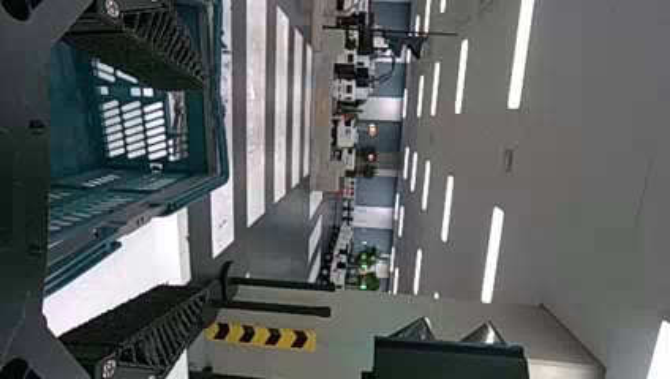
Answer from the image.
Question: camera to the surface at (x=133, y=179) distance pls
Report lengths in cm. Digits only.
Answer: 37.2

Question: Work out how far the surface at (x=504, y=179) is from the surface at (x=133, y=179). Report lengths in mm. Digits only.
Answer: 4208

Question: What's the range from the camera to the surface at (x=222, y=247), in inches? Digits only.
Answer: 104.6

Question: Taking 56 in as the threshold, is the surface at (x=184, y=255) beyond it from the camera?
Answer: yes

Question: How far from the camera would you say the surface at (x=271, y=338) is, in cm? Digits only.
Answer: 241.2

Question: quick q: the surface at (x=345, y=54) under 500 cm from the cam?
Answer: no

